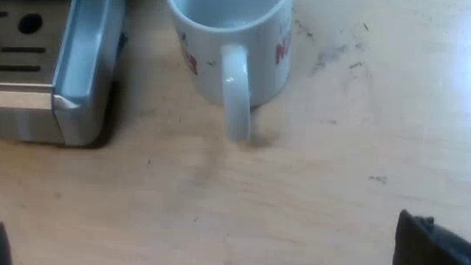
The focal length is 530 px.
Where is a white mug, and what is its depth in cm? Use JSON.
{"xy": [231, 13], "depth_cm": 40.6}
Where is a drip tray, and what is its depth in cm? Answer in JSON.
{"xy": [82, 49], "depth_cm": 38.4}
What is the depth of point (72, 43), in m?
0.386
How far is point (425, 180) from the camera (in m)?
0.367
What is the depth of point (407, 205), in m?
0.362
